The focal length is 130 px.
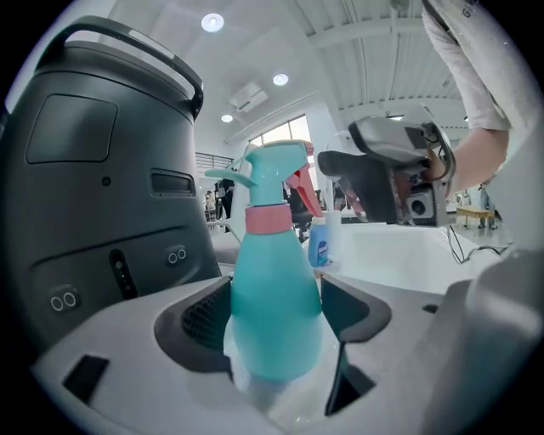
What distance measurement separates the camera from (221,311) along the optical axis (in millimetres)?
64

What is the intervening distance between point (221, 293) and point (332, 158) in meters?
0.135

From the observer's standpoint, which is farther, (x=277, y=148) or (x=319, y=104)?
(x=319, y=104)

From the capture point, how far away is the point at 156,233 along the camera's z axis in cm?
19.6

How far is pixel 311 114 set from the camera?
402.2cm

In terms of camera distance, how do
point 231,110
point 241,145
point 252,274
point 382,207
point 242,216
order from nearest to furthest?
point 252,274, point 382,207, point 242,216, point 231,110, point 241,145

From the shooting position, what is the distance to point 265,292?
6.2 cm

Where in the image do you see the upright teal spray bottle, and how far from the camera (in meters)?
[276,306], 0.062 meters

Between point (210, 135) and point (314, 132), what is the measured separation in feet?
14.603

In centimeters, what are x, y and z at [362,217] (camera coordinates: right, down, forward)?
(10.8, 0.1, 13.8)

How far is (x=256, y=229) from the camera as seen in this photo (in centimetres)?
6.9

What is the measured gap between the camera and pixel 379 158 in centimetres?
7.2

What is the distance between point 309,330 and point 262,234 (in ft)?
0.236

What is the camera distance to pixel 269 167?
0.071 meters

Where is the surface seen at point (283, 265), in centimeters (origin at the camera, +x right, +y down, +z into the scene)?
(0.5, 2.6, 6.5)

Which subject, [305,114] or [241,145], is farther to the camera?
[241,145]

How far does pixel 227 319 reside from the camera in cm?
7.0

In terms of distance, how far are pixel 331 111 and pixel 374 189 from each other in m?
3.043
